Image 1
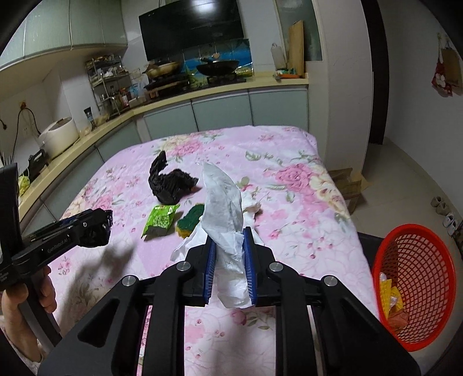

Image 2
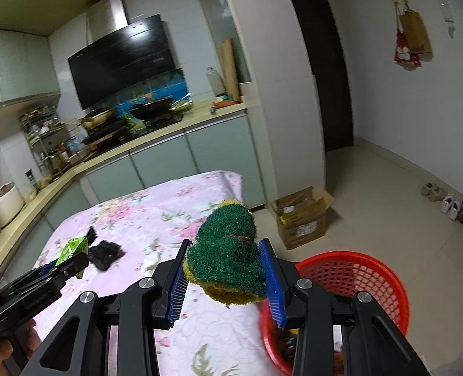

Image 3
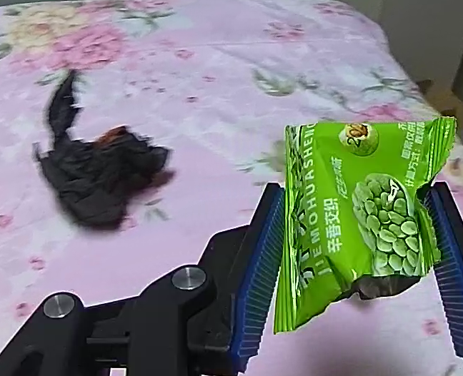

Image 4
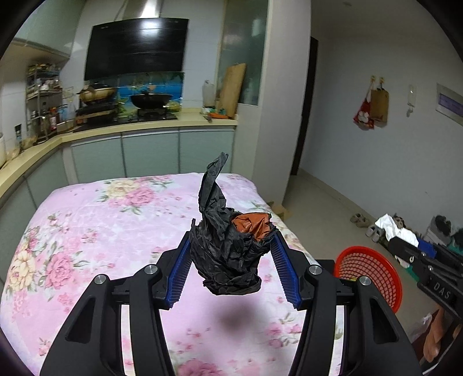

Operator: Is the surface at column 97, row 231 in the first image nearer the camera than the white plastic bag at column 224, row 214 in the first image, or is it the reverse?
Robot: The white plastic bag at column 224, row 214 in the first image
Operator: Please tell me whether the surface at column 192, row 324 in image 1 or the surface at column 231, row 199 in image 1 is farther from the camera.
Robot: The surface at column 192, row 324 in image 1
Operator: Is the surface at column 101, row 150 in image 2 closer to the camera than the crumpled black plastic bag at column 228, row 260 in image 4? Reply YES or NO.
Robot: NO
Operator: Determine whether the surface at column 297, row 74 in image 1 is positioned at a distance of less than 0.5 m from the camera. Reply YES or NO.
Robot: NO
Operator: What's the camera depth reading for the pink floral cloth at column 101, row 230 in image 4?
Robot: 0.283 m
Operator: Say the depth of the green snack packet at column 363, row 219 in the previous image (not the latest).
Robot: 0.099 m
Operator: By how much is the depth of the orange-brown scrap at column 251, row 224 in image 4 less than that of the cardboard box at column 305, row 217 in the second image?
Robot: 0.916 m
